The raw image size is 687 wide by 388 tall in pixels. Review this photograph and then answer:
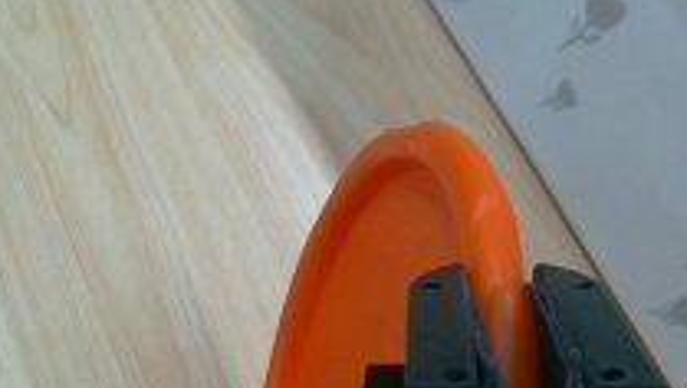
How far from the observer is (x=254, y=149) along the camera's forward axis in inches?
11.99

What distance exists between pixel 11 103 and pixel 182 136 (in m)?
0.07

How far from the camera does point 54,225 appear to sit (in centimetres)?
27.7

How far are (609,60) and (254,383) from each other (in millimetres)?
169

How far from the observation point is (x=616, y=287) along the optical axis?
277mm

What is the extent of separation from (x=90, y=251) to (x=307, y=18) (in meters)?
0.15

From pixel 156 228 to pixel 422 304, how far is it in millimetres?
197

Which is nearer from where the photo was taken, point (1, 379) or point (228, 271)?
point (1, 379)

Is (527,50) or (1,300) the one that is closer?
(1,300)

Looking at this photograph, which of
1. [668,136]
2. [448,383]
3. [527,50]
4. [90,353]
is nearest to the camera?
[448,383]

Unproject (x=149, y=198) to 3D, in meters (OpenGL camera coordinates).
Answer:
(-0.073, -0.003, -0.287)

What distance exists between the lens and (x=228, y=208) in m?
0.29

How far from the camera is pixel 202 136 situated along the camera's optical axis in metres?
0.30

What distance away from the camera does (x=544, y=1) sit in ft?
0.90

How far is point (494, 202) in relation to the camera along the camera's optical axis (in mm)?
131

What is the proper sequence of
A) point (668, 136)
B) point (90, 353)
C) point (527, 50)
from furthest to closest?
1. point (527, 50)
2. point (90, 353)
3. point (668, 136)

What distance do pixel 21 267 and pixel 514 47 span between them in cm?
20.6

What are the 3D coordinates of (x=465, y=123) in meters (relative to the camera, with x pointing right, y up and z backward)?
(0.056, 0.032, -0.325)

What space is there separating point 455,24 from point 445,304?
0.26 meters

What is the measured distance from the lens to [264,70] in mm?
327

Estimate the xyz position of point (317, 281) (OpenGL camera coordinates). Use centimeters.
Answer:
(-0.8, -2.7, -22.4)

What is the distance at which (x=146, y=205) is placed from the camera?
285 mm

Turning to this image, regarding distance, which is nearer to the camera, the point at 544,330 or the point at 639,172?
the point at 544,330
